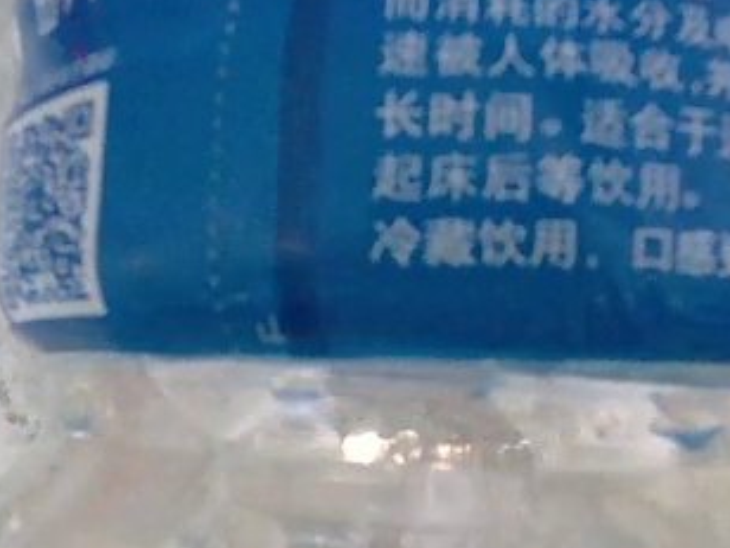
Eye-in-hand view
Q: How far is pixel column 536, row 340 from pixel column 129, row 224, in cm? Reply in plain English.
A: As the crow flies, pixel column 536, row 340 to pixel column 129, row 224 is 2.6 cm.
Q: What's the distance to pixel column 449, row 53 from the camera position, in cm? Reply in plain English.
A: Pixel column 449, row 53 has a depth from the camera of 5.4 cm.
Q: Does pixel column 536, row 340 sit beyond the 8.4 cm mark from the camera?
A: No
